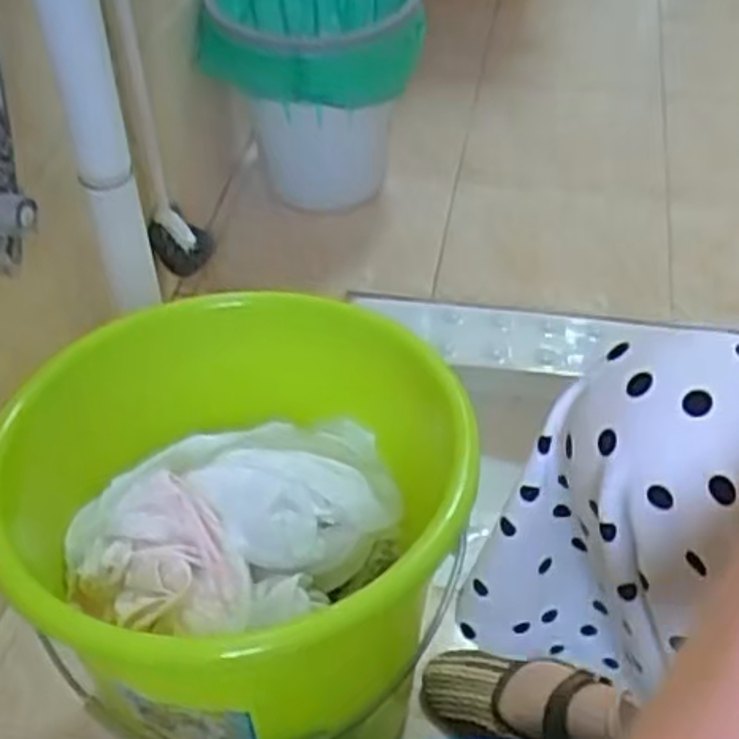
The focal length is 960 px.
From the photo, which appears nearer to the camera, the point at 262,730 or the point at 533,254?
the point at 262,730

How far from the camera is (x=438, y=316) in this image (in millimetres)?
1172

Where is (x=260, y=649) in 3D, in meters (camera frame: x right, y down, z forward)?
(-0.059, 0.153, 0.521)

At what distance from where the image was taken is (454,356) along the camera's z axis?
45.17 inches

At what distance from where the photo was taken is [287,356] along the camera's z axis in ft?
2.376

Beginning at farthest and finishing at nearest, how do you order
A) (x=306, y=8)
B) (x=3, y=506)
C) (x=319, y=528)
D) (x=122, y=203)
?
1. (x=306, y=8)
2. (x=122, y=203)
3. (x=319, y=528)
4. (x=3, y=506)

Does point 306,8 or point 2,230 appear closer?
point 2,230

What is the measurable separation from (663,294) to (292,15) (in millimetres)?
640

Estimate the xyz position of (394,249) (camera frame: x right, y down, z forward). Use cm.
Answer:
(3.4, -16.5, 134.0)

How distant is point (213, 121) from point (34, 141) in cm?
49.7

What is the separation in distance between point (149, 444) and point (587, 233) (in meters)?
0.786

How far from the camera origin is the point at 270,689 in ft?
1.834

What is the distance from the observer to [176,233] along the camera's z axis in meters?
1.107

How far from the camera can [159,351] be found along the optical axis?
27.72 inches

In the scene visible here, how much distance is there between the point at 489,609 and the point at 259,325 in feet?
0.904

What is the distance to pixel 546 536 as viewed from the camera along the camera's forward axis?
523 mm

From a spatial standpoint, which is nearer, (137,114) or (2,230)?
(2,230)

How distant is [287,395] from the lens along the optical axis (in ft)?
2.459

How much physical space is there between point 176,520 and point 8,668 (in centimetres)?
28.9

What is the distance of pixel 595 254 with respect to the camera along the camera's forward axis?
1.350 metres

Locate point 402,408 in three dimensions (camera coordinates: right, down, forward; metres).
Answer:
(0.025, 0.030, 0.745)

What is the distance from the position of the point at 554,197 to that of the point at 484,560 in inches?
34.02

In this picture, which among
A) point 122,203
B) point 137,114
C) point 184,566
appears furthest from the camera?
point 137,114
